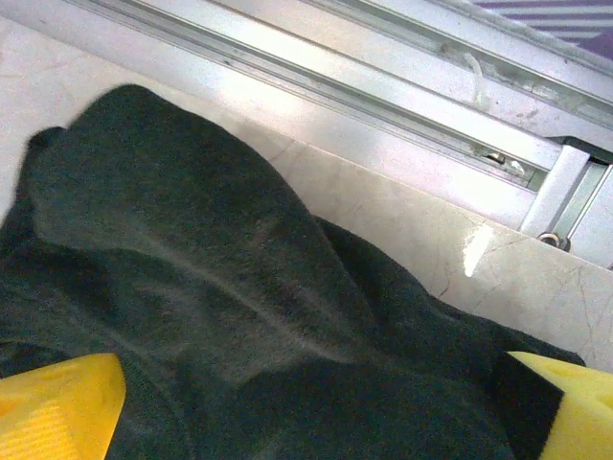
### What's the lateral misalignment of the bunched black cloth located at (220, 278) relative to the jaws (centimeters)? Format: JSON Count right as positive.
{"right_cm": -2.2}

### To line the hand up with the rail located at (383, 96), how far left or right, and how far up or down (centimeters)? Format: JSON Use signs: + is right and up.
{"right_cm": 2.7, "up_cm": 5.7}

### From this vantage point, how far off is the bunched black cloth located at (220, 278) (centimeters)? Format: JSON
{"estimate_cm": 9.7}

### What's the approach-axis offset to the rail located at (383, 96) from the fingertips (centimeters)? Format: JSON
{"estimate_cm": 7.2}

